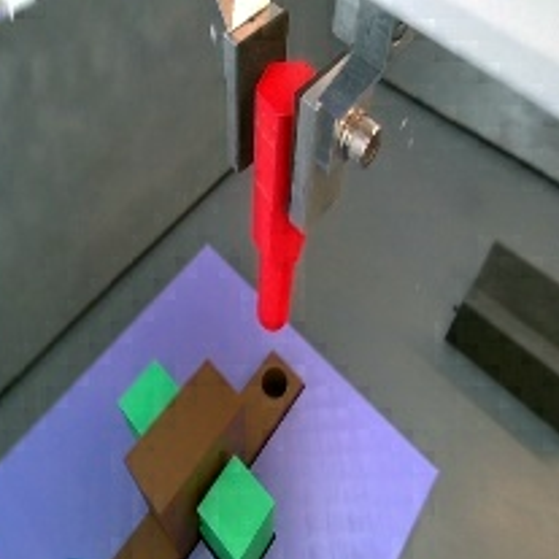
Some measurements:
Is point <382, 103> out past 30 cm from the camera? Write 1 for yes and 0 for no.
1
How far is point <382, 103> located from point <522, 155> in centimeters?
17.7
Point <414, 479> is how far from the camera in centimeters?
29.5
Taking depth into account, what's the distance between point <414, 479> and point <425, 217> in centimeters?
25.3
